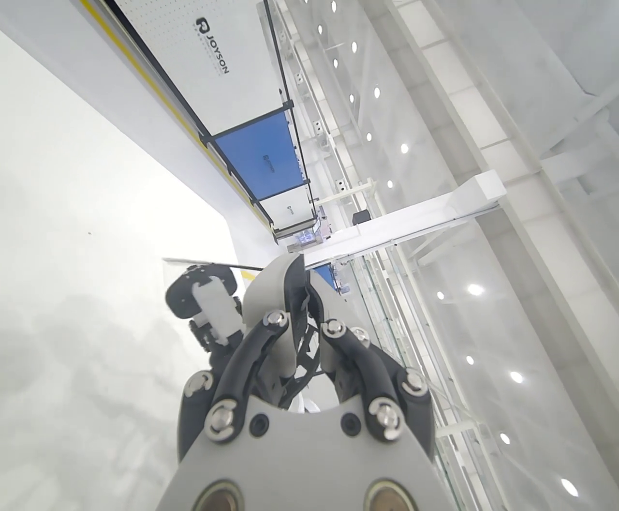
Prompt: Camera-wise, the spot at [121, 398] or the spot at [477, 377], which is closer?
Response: the spot at [121, 398]

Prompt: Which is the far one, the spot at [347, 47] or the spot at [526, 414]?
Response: the spot at [347, 47]

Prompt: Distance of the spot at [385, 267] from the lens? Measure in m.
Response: 4.54 meters

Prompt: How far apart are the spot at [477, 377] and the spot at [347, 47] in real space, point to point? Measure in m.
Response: 6.11 meters

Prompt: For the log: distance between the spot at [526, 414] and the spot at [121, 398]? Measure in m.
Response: 4.65 meters

